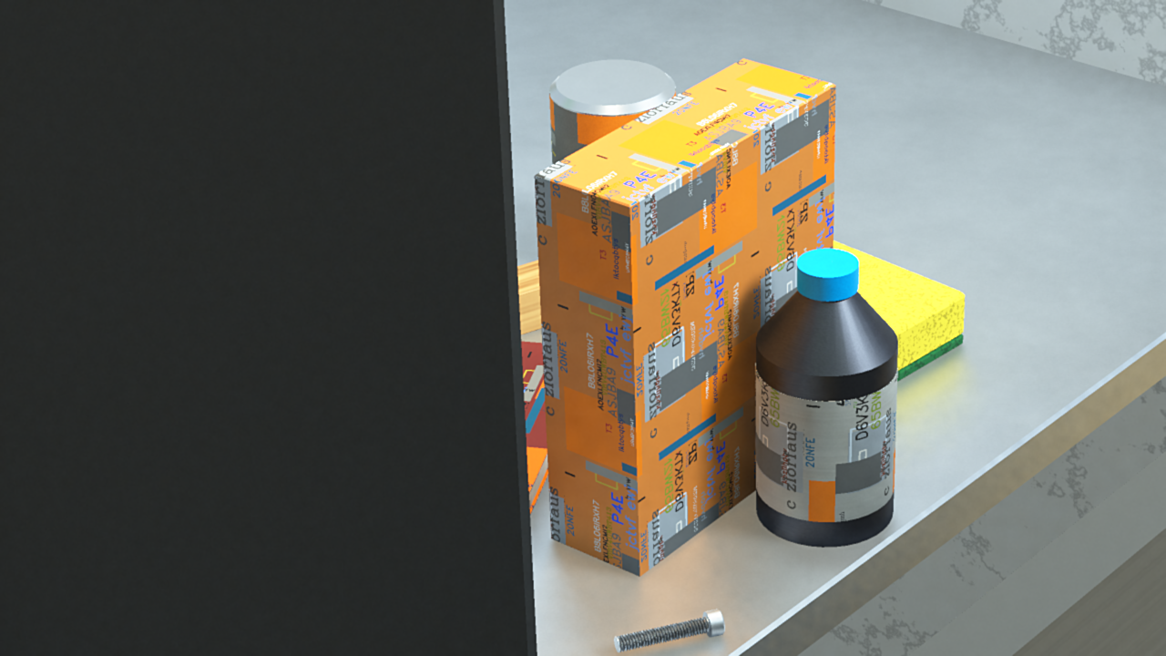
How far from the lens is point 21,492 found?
1.00 meters

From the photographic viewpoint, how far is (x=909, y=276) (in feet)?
4.91

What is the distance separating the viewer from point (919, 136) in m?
1.73

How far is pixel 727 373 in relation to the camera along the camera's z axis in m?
1.31

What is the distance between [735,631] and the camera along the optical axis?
1261 mm

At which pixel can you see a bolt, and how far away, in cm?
(673, 631), 124.9 cm

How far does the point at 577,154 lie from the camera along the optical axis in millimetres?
1252

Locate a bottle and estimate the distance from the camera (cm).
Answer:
(826, 409), 128.2 cm

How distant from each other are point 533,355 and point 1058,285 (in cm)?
31.7

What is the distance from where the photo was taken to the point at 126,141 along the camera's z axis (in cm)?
90.6

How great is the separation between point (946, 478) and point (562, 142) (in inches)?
12.80

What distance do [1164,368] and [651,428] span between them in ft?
1.24

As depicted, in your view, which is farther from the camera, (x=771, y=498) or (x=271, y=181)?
(x=771, y=498)

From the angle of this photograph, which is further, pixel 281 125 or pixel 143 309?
pixel 143 309

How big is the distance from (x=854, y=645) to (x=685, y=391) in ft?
3.19

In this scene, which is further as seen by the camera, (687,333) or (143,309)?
(687,333)

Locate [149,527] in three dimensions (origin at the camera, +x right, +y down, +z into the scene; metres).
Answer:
(-0.161, 0.074, 0.987)

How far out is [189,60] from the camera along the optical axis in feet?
2.88

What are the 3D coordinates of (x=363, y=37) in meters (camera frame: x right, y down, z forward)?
(-0.070, -0.093, 0.849)
